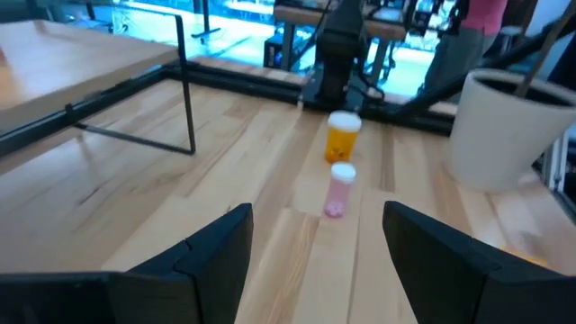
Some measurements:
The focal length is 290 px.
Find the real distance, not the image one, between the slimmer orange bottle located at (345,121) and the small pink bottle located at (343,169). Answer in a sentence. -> The segment joining the slimmer orange bottle located at (345,121) and the small pink bottle located at (343,169) has a length of 11.1 cm.
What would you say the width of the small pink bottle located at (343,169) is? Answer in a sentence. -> The estimated width of the small pink bottle located at (343,169) is 2.3 cm.
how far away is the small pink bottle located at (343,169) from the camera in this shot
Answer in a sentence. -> The small pink bottle located at (343,169) sits 31.4 cm from the camera.
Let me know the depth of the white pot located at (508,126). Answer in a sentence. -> Relative to the camera, the white pot located at (508,126) sits at a depth of 35.2 cm.
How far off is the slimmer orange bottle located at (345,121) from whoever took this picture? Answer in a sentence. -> The slimmer orange bottle located at (345,121) appears at a camera distance of 40.3 cm.
